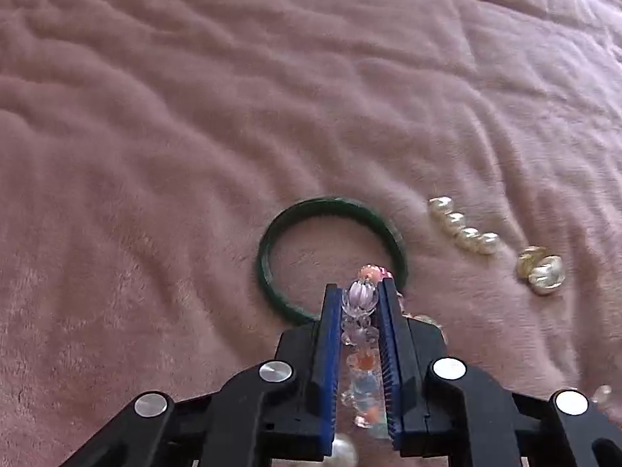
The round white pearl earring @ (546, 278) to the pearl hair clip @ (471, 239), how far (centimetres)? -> From the round white pearl earring @ (546, 278) to the pearl hair clip @ (471, 239) it is 5.1 cm.
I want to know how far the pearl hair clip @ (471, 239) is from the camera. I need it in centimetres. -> The scene depth at the pearl hair clip @ (471, 239) is 21.4 cm.
